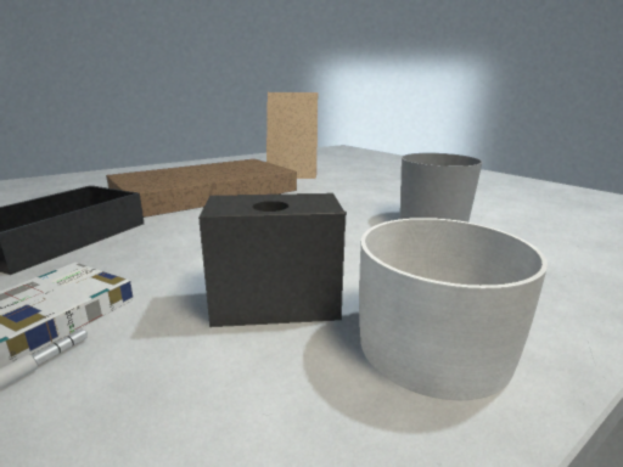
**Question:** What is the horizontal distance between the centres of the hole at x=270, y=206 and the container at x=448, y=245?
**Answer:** 0.105m

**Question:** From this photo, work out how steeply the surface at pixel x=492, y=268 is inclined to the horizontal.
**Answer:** 88°

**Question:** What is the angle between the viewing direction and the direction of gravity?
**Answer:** 69°

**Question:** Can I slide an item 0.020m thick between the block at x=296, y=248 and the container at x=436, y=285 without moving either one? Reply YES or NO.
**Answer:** NO

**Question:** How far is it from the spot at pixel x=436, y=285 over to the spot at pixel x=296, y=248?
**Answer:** 0.091m

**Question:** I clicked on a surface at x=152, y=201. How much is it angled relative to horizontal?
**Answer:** 90°

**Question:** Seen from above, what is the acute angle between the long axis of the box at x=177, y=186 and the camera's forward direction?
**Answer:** 53°

